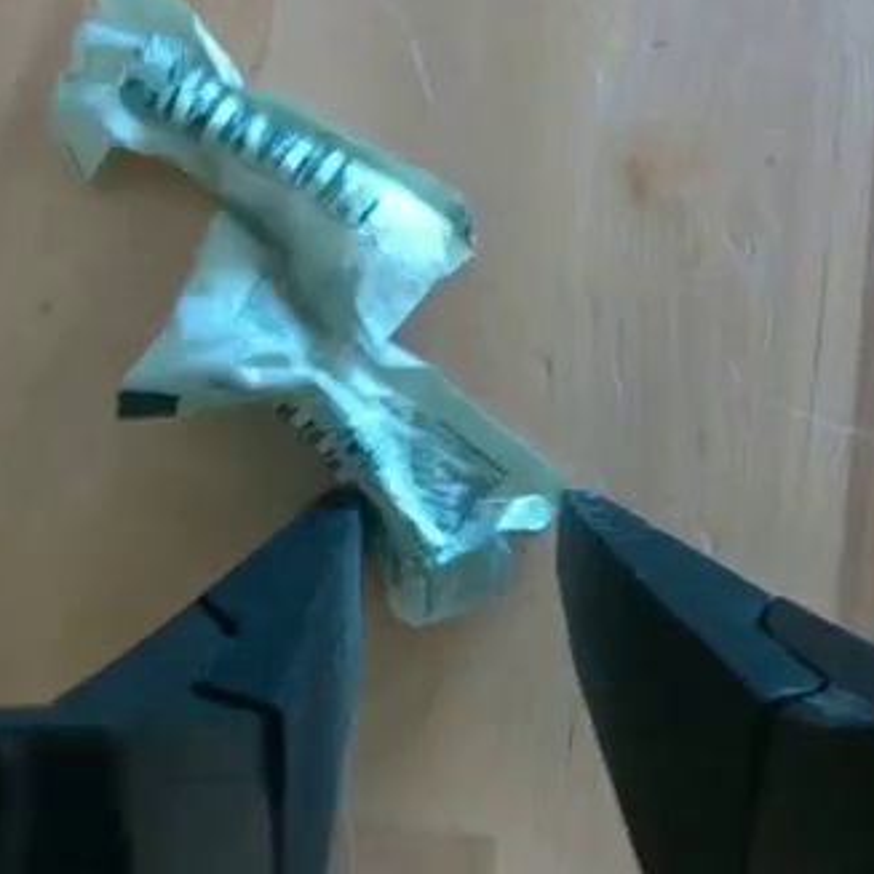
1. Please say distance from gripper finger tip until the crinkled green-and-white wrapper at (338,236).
1.6 in away.
